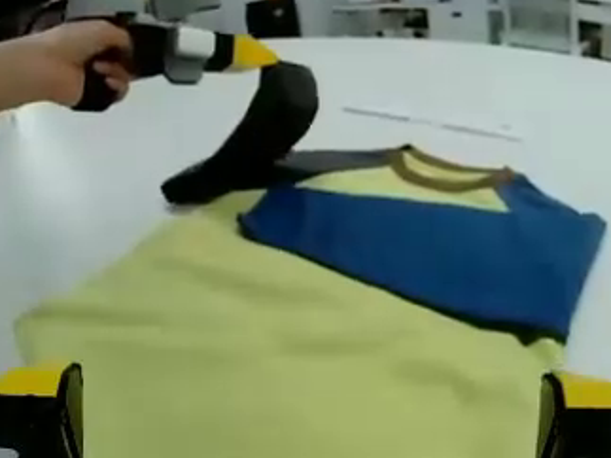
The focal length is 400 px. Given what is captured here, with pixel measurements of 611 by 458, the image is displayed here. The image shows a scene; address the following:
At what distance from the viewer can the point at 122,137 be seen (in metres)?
0.684

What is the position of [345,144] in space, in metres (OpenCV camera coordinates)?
(0.051, -0.106, 0.500)

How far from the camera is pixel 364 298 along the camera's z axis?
277 mm

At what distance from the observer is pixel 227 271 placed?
320 millimetres

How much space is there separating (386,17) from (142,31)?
3154 mm

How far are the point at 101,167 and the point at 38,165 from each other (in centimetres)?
20.2

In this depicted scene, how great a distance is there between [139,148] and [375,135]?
1.241 feet

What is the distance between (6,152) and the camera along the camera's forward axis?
2.581 feet

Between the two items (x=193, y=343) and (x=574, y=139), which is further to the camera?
(x=574, y=139)

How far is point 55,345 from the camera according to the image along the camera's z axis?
26.7 cm

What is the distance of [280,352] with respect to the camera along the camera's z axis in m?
0.248

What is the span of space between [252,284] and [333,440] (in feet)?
0.469

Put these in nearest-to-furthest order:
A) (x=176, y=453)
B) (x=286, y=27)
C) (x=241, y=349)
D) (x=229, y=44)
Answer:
1. (x=176, y=453)
2. (x=241, y=349)
3. (x=229, y=44)
4. (x=286, y=27)

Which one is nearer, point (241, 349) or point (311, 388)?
point (311, 388)

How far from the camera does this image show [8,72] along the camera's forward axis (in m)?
0.210

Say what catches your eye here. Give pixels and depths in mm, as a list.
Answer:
- yellow T-shirt (299, 364): 239 mm
- thin white strip (422, 122): 530 mm
- dark sleeve (252, 127): 359 mm
- brown collar (441, 169): 406 mm

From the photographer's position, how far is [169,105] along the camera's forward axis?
0.820 m

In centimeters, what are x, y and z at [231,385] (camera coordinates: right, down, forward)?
(-4.5, 9.7, 23.2)
